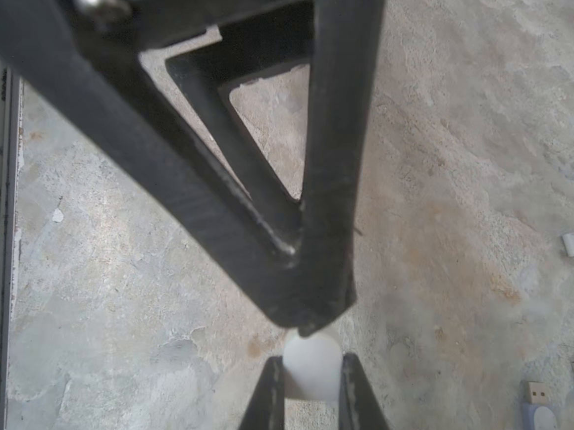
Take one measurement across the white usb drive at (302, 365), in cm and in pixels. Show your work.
Real size ~ 1.5 cm
Endpoints: (282, 363), (340, 369)
Size in pixels = sqrt((340 - 282)**2 + (369 - 363)**2) = 58 px
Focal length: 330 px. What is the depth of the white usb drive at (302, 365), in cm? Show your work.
Distance from the camera = focal length * real size / size in pixels = 330 * 1.5 / 58 = 8.5 cm
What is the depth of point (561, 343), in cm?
23.8
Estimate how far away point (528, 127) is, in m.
0.296
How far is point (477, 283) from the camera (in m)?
0.244
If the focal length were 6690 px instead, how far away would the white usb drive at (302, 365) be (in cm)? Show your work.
Distance from the camera = focal length * real size / size in pixels = 6690 * 1.5 / 58 = 173.0 cm
